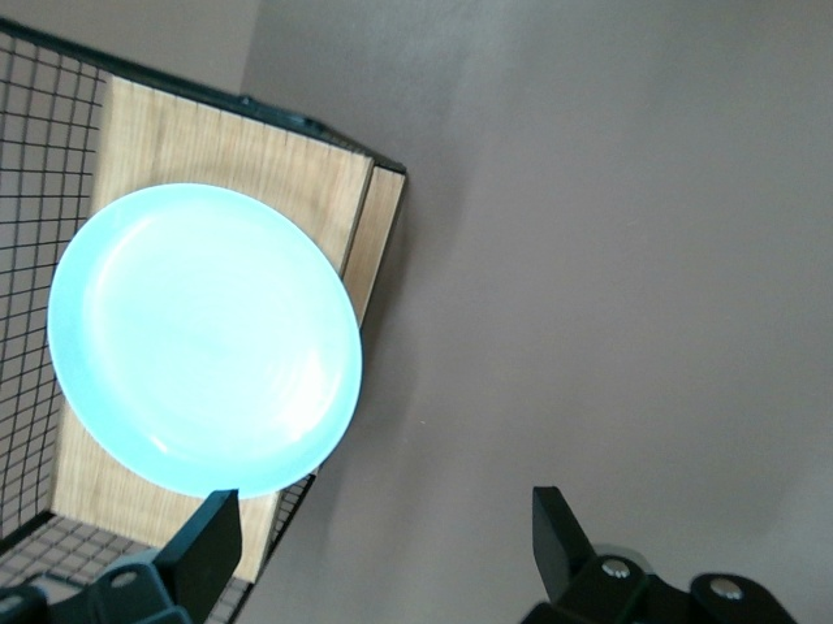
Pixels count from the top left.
you need to point at the plate located at (204,341) - up or down in your camera picture?
Up
If we only count the gripper's forward direction, how far is the plate located at (204,341) from the fingertips? I need it in millimeters.
Roughly 133 mm
gripper to the plate located at (204,341): go left or go right?
Left
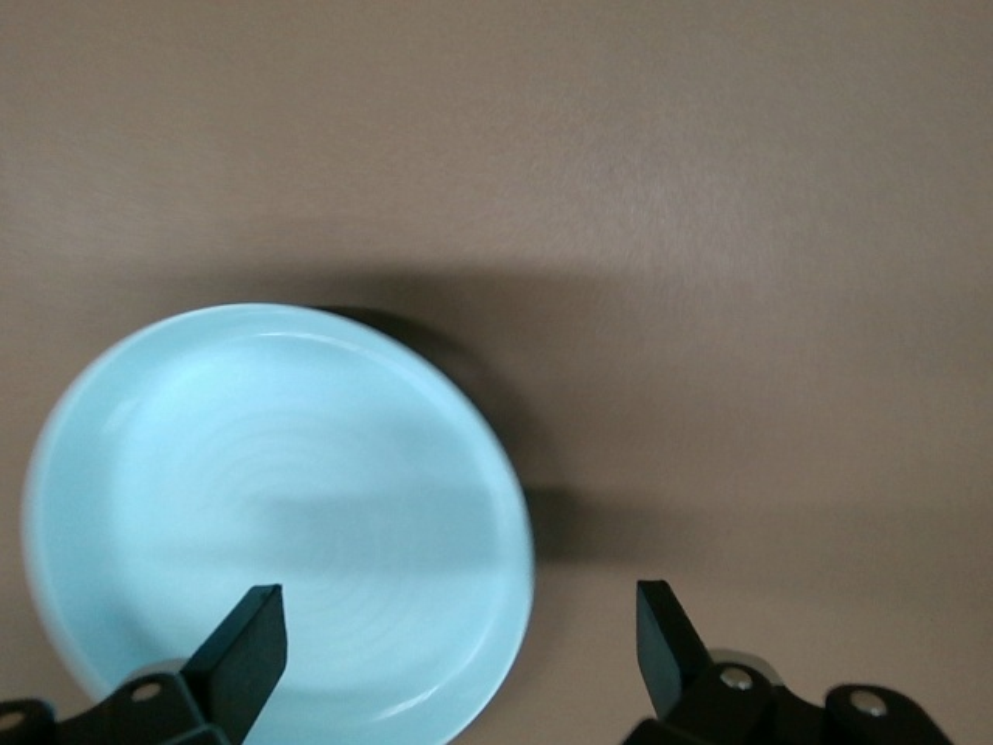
If we only count the gripper's forward direction, how far is the pale-blue plate located at (281,497) from the fingertips? I need it in millimeters.
Roughly 64 mm
gripper to the pale-blue plate located at (281,497): go left or go right?
Left
